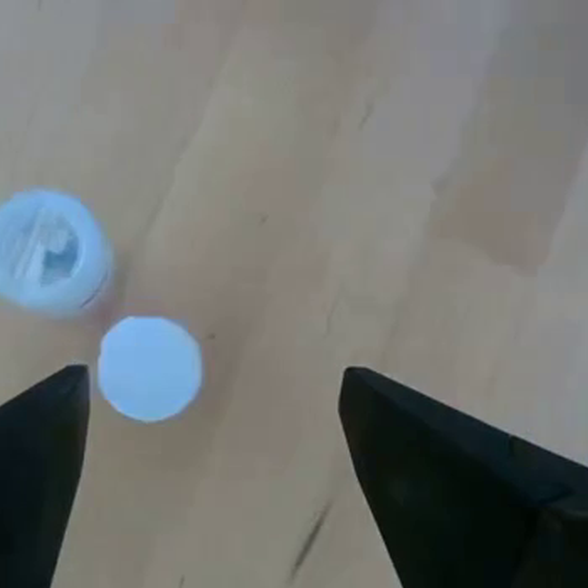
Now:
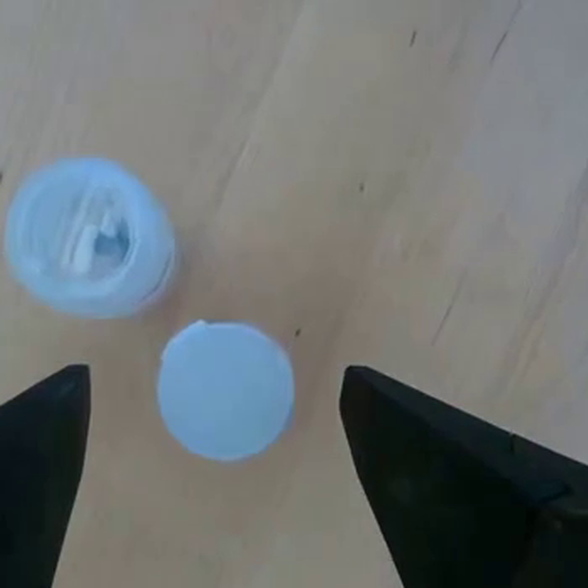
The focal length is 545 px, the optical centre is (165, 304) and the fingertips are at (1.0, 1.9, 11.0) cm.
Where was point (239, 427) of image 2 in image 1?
[160, 397]
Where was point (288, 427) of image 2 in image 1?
[199, 403]
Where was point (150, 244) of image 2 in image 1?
[92, 260]
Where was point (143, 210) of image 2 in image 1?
[89, 233]
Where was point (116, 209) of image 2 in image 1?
[63, 232]
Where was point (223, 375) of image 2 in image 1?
[148, 357]
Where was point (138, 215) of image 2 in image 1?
[85, 237]
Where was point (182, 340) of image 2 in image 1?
[115, 332]
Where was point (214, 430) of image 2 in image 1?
[141, 400]
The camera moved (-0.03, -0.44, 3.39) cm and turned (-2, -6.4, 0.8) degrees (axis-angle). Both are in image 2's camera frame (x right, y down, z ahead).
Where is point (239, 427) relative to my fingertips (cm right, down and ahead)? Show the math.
Same point in image 1: (160, 397)
Lens distortion: small
Corrected for the turn = (160, 397) rotated by (2, 6.4, -0.8) degrees = (222, 378)
Disparity in y = 378 - 427 = -49 px
Pixels from centre = 378 - 304 = 74 px
Depth = (focal length · move down - pixels from centre · move ahead) / disparity = (545 · (-0.44) - 74 · 3.39) / (-49) = (-239.8 - 250.86) / (-49) = -490.66 / (-49) = 10.0 cm
Right of the camera = (x - centre x) · depth / focal length = (239 - 165) · 10.0 / 545 = 1.4 cm
Down from the camera = (y - centre y) · depth / focal length = (427 - 304) · 10.0 / 545 = 2.3 cm
Offset = (right, down, depth) - fingertips = (1.4, 2.3, 10.0) - (1.0, 1.9, 11.0) = (0.4, 0.4, -1.0) cm
Between the fingers? yes
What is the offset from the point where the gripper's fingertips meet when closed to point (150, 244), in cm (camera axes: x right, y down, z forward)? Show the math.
Same point in image 1: (92, 260)
Lens distortion: small
Corrected for the turn = (92, 260) rotated by (2, 6.4, -0.8) degrees = (152, 242)
Disparity in x = 152 - 150 = 2 px, too small to triangulate
Estimated depth ≈ 11.1 cm
Right of the camera = (x - centre x) · depth / focal length = (150 - 165) · 11.1 / 545 = -0.3 cm
Down from the camera = (y - centre y) · depth / focal length = (244 - 304) · 11.1 / 545 = -1.2 cm
Offset = (right, down, depth) - fingertips = (-0.3, -1.2, 11.1) - (1.0, 1.9, 11.0) = (-1.3, -3.1, 0.1) cm
Between the fingers? no
